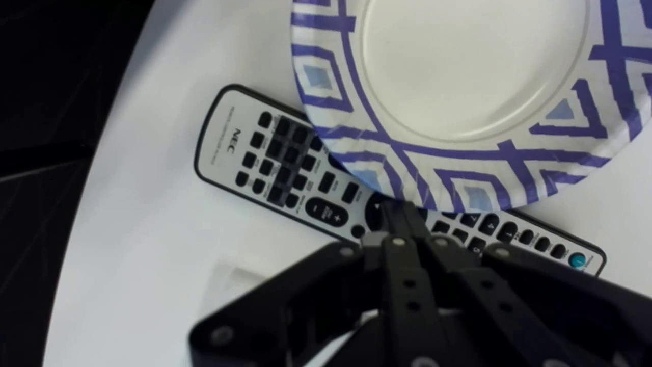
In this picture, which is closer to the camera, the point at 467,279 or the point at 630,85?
the point at 467,279

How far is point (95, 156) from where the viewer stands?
0.666 feet

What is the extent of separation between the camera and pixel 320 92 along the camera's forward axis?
15.0cm

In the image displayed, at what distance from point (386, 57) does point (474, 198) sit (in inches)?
3.03

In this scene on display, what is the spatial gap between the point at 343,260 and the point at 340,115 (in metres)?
0.067

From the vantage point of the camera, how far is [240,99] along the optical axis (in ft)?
0.561

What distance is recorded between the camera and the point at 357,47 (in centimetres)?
17.2

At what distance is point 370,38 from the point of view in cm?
17.5

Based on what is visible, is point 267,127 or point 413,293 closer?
point 413,293

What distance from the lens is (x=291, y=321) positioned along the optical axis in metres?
0.096

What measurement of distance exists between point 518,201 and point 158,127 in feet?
0.584

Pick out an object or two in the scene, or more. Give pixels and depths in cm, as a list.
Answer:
- blue-and-white paper plate (473, 66): 17.8 cm
- remote (326, 209): 18.1 cm

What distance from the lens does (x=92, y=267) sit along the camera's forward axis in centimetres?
22.0

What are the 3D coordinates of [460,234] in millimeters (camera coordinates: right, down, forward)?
(64, 24, 180)

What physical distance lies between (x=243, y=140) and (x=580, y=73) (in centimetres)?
15.6

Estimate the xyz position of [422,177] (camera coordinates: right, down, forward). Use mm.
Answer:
(42, -3, 165)

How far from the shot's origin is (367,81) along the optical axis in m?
0.177

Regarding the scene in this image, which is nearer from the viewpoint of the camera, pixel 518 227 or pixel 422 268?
pixel 422 268
